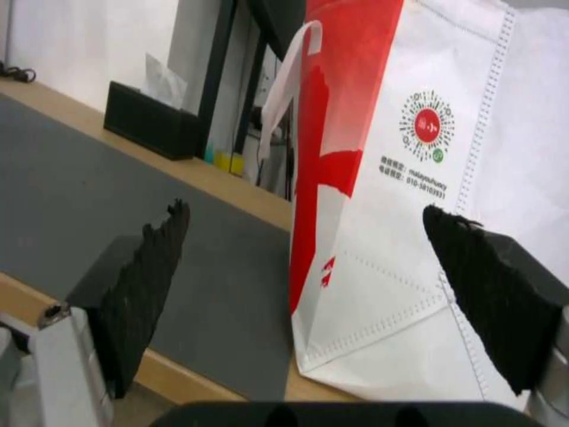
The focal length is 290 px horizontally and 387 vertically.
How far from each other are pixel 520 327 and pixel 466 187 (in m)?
0.18

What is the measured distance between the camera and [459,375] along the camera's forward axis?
0.26 m

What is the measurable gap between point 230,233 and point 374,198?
28.6 cm

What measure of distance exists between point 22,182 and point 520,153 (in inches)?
21.37

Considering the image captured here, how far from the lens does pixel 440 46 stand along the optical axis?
231 mm

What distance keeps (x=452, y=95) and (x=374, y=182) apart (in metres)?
0.08

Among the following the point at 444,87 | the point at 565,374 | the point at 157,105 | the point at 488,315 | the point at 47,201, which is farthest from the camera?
the point at 157,105

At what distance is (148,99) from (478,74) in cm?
72.0

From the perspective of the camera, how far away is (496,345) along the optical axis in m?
0.09

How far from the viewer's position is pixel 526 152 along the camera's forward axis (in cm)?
23.1

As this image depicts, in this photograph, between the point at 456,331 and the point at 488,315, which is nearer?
the point at 488,315

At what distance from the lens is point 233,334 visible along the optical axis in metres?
0.28

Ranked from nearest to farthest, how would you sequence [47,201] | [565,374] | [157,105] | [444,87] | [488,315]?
[565,374]
[488,315]
[444,87]
[47,201]
[157,105]

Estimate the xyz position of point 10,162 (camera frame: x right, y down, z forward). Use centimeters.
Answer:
(-37.2, -5.0, 38.3)

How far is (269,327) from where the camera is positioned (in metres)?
0.31

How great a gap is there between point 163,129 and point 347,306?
25.11 inches

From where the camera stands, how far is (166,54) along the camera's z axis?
2.880 feet

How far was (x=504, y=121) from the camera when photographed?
231 millimetres

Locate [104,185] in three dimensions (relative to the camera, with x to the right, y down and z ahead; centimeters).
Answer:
(-28.0, -3.0, 43.9)

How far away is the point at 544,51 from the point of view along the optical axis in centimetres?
22.2

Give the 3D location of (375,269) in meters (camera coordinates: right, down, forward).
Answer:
(0.080, 0.038, 0.253)

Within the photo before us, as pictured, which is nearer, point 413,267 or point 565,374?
point 565,374
